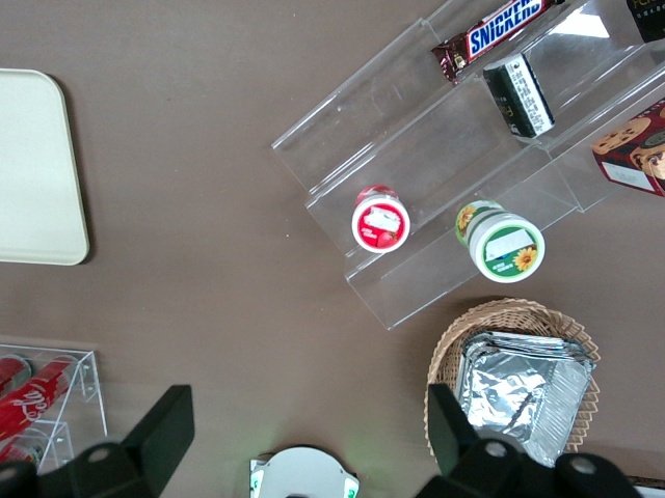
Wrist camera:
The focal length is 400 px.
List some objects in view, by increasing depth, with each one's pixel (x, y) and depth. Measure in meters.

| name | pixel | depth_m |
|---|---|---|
| red cookie box | [632, 155] | 0.312 |
| white green lidded container | [505, 247] | 0.316 |
| white red lidded container | [380, 222] | 0.378 |
| Snickers chocolate bar | [455, 54] | 0.444 |
| clear acrylic display rack | [398, 122] | 0.509 |
| red soda bottle | [25, 405] | 0.538 |
| silver foil package | [528, 390] | 0.546 |
| wicker basket | [512, 315] | 0.549 |
| white plastic tray | [42, 215] | 0.572 |
| red soda bottle | [15, 370] | 0.618 |
| red soda bottle | [30, 445] | 0.680 |
| clear acrylic display rack | [76, 421] | 0.691 |

